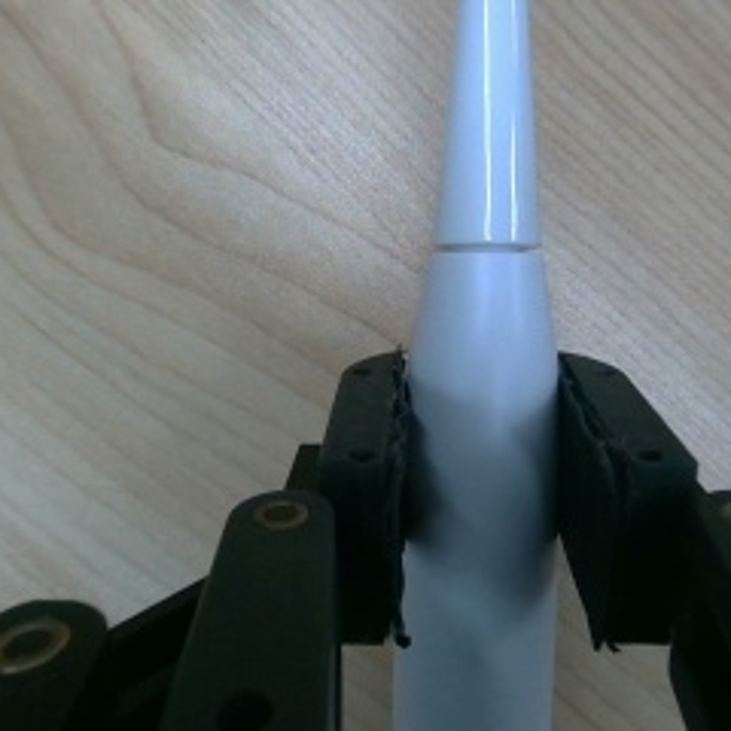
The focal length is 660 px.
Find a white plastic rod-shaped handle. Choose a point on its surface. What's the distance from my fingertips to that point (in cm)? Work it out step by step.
Where the fingertips would meet: pixel (474, 403), depth ≈ 11.2 cm
White plastic rod-shaped handle: pixel (473, 668), depth ≈ 8.9 cm
Forward = object depth − fingertip depth = 8.9 − 11.2 = -2.3 cm
Right of the fingertips ≈ -0.2 cm
Down from the fingertips ≈ 3.5 cm
Distance = √(forward² + right² + down²) = √((-2.3)² + (-0.2)² + 3.5²) = 4.2 cm
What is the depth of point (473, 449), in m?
0.086
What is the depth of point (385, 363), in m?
0.107
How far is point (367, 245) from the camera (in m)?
0.122
